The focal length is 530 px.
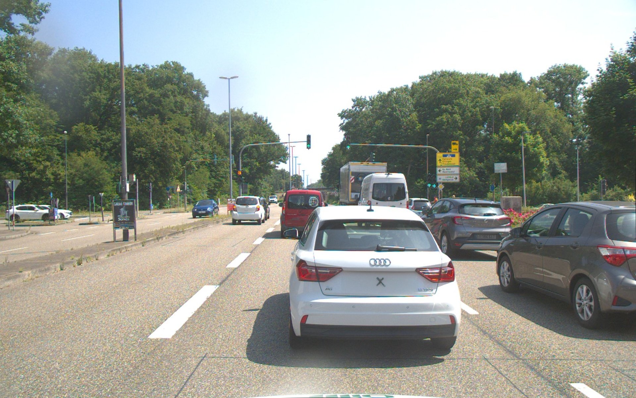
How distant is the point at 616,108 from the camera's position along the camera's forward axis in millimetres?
23775

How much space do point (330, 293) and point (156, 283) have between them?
17.9ft

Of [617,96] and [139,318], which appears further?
[617,96]

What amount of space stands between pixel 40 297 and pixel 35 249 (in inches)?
466

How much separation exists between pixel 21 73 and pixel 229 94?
14.1 metres

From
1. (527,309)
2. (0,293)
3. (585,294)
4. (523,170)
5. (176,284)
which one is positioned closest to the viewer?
(585,294)

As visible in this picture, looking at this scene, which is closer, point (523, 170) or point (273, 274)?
point (273, 274)

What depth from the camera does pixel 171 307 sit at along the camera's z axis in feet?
24.4

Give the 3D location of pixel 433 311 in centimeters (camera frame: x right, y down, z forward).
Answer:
(99, 98, 480)

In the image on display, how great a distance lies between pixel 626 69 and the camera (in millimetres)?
23425

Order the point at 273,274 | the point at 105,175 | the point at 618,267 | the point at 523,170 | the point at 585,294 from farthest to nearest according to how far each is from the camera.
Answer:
the point at 105,175 → the point at 523,170 → the point at 273,274 → the point at 585,294 → the point at 618,267

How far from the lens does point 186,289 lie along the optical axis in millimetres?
8699

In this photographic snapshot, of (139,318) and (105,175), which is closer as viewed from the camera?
(139,318)

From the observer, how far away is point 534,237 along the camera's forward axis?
8.18 m

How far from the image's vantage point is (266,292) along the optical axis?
8564mm

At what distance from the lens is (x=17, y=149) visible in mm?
37741

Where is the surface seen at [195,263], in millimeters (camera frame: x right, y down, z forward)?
(-2950, 1487, 12378)

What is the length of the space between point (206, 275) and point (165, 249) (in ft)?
18.3

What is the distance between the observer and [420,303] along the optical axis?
4.80 metres

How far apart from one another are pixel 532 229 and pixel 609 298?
7.03ft

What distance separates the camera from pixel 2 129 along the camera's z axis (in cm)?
3242

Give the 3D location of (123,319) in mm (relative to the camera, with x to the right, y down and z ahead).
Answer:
(-2528, 1486, 6758)

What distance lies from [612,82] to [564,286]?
64.9 ft
